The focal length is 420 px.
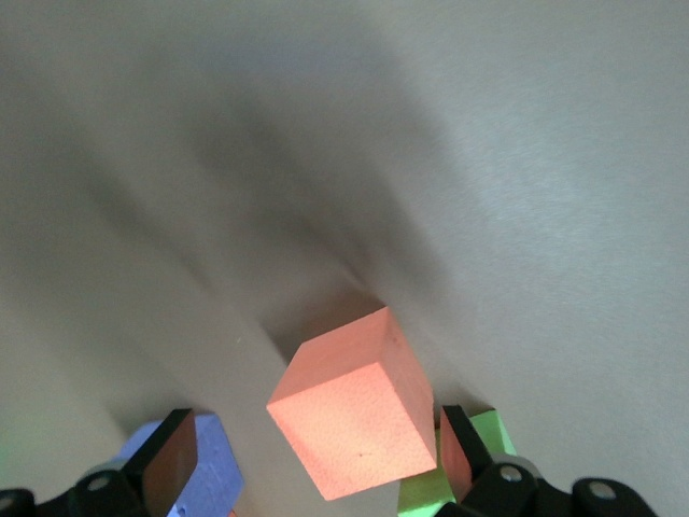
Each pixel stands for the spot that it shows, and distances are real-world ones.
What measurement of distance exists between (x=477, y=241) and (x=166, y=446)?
0.543ft

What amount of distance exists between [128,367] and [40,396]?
8.2 cm

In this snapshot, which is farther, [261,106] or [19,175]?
[19,175]

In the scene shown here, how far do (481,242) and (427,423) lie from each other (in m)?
0.095

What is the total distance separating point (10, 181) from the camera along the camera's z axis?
0.815 feet

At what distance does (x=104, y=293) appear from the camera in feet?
0.853

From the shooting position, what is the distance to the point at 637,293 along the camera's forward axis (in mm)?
210

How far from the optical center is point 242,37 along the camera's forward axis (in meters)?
0.204

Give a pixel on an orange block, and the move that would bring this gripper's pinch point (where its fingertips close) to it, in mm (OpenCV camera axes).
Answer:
(354, 415), offset (14, 12, 28)

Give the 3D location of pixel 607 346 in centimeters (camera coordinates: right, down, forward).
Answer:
(13.9, 4.6, 22.0)

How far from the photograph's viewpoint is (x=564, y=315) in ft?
0.717

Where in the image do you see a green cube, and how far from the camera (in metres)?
(423, 492), 0.210 metres

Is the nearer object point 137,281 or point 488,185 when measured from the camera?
point 488,185

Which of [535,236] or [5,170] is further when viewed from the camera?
[5,170]

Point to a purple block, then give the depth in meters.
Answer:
(211,473), 0.259 meters

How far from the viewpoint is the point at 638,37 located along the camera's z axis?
0.588 feet

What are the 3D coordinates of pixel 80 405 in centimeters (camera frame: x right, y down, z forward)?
(-18.8, 10.2, 29.0)

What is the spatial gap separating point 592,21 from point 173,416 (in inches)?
9.13

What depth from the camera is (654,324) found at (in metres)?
0.213

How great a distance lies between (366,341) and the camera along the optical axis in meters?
0.204
